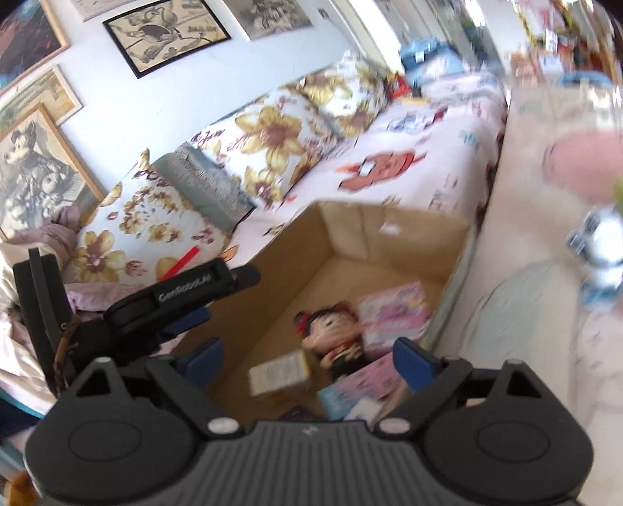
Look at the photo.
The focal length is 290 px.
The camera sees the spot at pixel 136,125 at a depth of 31.8 in.
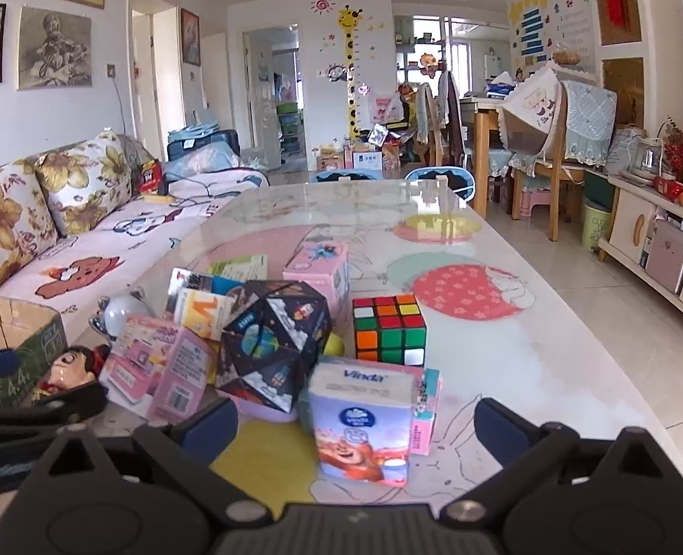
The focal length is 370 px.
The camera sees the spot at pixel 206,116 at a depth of 114.2 in.
